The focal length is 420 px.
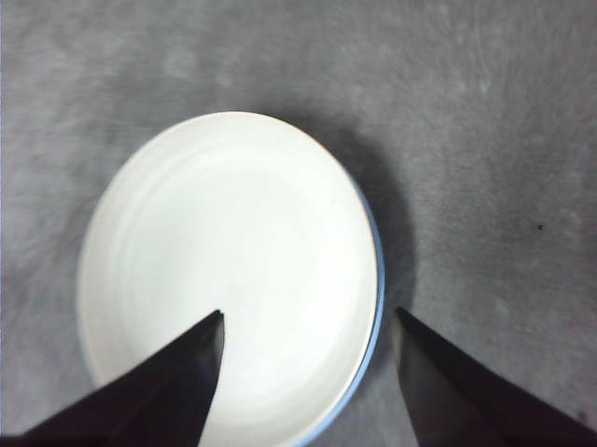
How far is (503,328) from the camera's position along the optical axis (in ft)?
0.657

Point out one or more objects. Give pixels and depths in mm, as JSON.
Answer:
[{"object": "white plate", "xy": [233, 269], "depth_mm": 273}]

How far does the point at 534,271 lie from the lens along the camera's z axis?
7.83 inches

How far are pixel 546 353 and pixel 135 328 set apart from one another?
250 millimetres

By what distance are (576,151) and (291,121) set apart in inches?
6.57

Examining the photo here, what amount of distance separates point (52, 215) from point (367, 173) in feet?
0.961

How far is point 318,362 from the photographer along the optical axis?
0.229m

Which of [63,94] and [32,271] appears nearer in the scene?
[32,271]

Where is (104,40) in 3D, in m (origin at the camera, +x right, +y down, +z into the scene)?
(-0.191, -0.173, 0.402)

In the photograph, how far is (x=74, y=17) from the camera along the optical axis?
43.7 centimetres

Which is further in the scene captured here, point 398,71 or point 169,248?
point 169,248

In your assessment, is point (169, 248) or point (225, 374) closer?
point (225, 374)

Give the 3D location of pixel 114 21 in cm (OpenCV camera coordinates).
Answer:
(-18.2, -19.1, 40.2)

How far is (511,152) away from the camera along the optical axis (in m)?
0.215

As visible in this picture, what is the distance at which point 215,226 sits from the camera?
11.29 inches

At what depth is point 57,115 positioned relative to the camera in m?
0.411

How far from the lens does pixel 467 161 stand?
0.734ft

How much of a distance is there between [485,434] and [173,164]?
0.270 m
